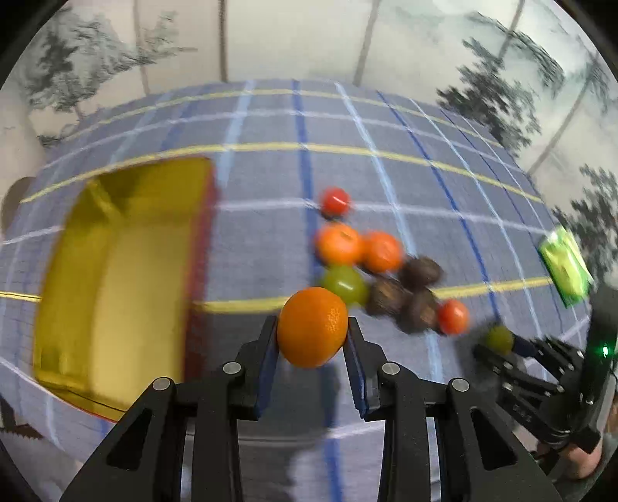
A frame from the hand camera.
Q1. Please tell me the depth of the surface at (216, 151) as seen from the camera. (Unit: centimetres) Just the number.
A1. 27.7

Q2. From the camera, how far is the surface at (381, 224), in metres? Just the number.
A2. 0.246

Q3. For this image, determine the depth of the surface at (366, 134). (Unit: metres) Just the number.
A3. 0.338

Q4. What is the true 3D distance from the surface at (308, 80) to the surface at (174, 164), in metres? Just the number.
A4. 0.443

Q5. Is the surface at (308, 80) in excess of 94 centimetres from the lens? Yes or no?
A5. no

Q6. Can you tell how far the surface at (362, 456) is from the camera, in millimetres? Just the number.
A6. 136

